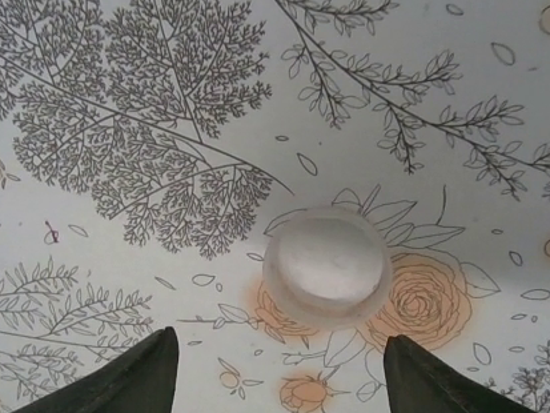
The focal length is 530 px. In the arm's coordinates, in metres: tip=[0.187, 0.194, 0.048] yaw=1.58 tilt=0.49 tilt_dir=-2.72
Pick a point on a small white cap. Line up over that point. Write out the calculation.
Small white cap: pixel (326, 263)
Spot straight below the gripper: (300, 294)
Gap right in the image: about 0.008 m
Gap up in the image: about 0.011 m
Image right, in the arm's axes = (cos(yaw), sin(yaw)) = (cos(1.58), sin(1.58)) = (-0.009, 1.000)
Image up, in the arm's axes = (-sin(yaw), cos(yaw)) = (-1.000, -0.009)
Move = gap right * image right + gap up * image up = 0.008 * (-0.009, 1.000) + 0.011 * (-1.000, -0.009) = (-0.011, 0.008) m
Goal = tip + move = (0.187, 0.194) + (-0.011, 0.008) = (0.176, 0.202) m
Length of the move = sqrt((-0.011)^2 + 0.008^2) = 0.014 m
Lined up to begin with (within 0.02 m)? 0.014 < 0.02, so yes
